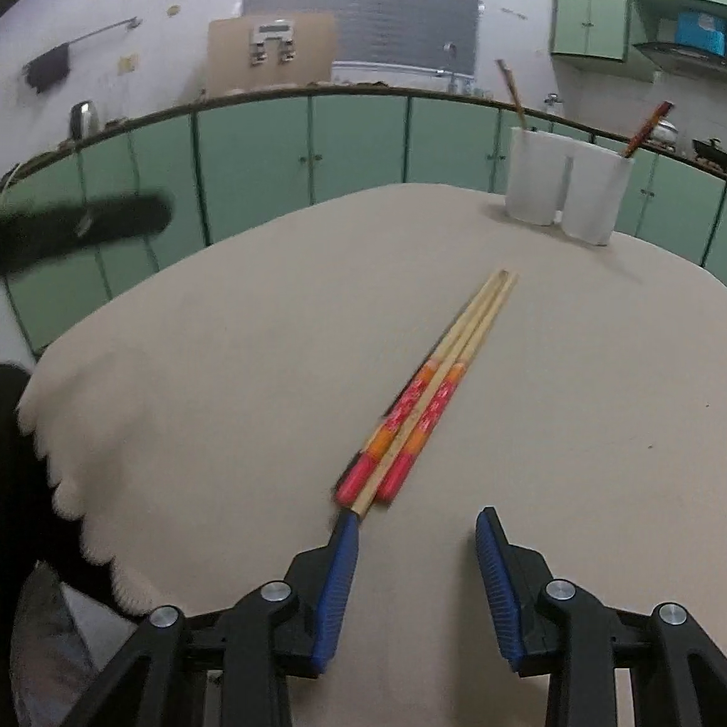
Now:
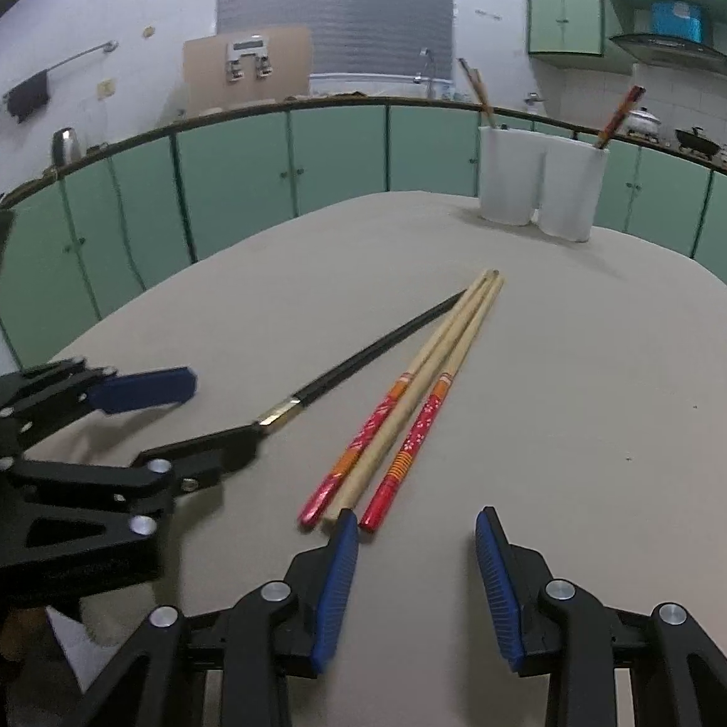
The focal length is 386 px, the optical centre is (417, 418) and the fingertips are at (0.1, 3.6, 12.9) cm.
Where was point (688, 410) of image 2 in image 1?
[694, 414]
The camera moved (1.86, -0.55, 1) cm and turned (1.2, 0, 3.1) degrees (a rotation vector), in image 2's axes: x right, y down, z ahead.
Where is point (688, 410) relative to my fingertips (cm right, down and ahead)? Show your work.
Match in image 1: (694, 414)
Lens distortion: too large to triangulate
Estimated depth ≈ 18.3 cm
Right of the camera ≈ 15.6 cm
Down from the camera ≈ -0.5 cm
Offset = (right, down, depth) − fingertips = (15.6, -0.5, 18.3) − (0.1, 3.6, 12.9) = (15.5, -4.1, 5.4) cm
Would closing now pinch that exact spot? no
